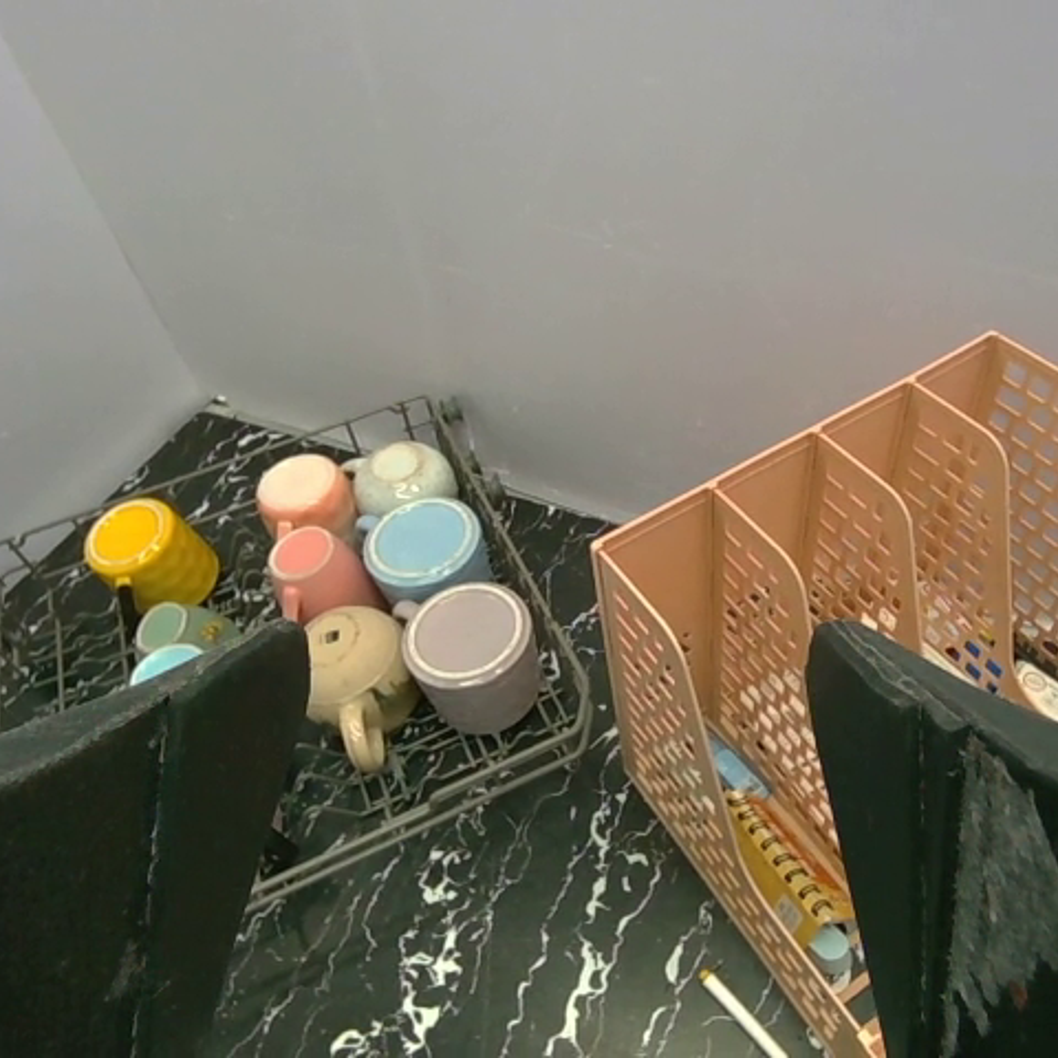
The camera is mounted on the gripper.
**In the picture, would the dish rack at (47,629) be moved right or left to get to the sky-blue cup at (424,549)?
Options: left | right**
right

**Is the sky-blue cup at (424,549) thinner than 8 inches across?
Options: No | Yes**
Yes

